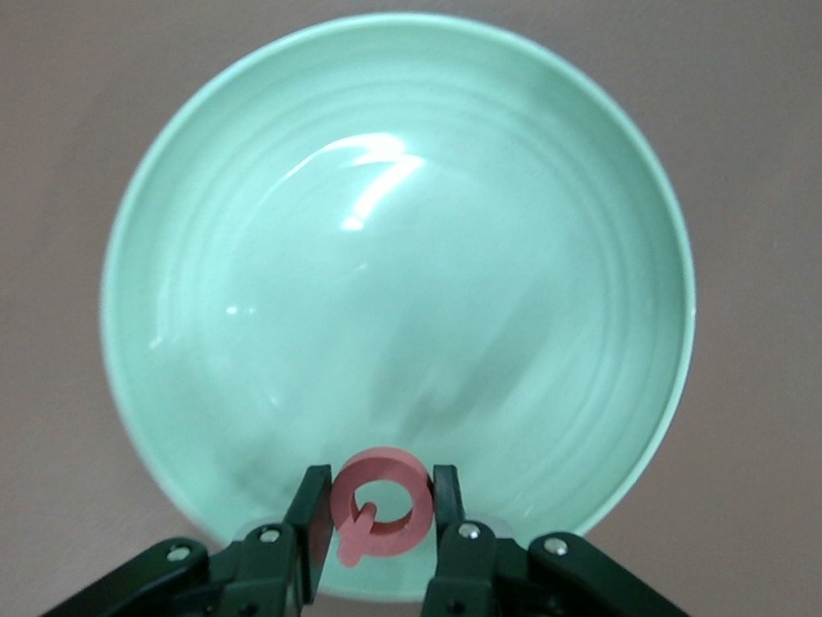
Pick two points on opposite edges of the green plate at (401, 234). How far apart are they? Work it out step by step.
Physical span ≈ 19.5 cm
Edges: (104, 276), (693, 279)
Span in the image = √((693 − 104)² + (279 − 276)²) = 589 px
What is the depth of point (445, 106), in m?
0.175
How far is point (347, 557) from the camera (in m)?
0.150
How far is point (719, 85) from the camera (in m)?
0.186
